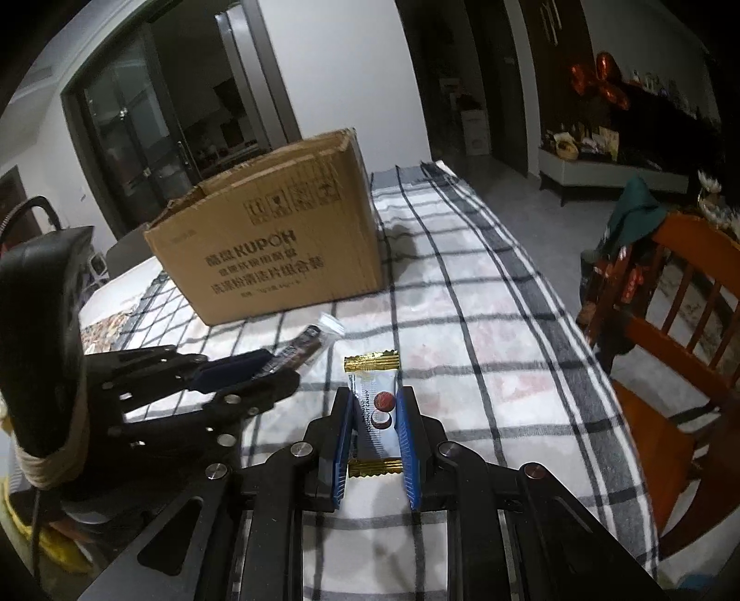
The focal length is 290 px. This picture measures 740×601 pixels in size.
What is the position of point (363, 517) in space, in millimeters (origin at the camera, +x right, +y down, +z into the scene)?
(-7, 124, 146)

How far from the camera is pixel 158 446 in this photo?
79 millimetres

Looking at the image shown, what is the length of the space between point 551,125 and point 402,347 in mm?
2514

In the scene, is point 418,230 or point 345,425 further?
point 418,230

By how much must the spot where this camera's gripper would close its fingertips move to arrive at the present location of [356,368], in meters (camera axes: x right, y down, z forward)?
(-0.010, -0.013, 0.004)

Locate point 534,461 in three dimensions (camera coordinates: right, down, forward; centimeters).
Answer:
(10.2, 9.1, 14.4)

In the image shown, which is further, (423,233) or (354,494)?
(423,233)

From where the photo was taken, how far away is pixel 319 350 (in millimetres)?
174

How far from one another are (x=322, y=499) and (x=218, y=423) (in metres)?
0.07

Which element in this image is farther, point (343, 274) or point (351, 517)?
point (343, 274)

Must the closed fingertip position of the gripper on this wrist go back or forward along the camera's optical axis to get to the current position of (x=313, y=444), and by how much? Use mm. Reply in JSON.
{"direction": "back", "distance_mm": 44}

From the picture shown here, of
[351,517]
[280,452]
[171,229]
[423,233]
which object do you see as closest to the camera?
[280,452]

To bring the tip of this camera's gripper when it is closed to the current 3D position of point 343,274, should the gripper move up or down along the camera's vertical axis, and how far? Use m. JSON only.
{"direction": "up", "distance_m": 0.079}

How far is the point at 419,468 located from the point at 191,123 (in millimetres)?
4289

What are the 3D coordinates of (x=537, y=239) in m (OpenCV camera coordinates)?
(0.988, -0.479, 1.483)

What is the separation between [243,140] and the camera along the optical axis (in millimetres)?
2944

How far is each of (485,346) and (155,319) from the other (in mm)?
505

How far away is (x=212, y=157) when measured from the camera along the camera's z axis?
2.94 meters

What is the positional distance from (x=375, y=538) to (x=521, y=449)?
0.353 ft

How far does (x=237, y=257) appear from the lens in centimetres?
25.2

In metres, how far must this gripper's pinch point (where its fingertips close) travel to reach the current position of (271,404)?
0.06

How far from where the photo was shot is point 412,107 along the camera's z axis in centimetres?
106.4

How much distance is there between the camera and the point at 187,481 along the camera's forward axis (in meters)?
0.07

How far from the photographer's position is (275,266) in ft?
0.86

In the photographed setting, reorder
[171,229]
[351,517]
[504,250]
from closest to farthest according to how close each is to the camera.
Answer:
1. [351,517]
2. [171,229]
3. [504,250]

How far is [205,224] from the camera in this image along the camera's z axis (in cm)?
22.2

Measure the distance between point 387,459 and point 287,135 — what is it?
1.47 metres
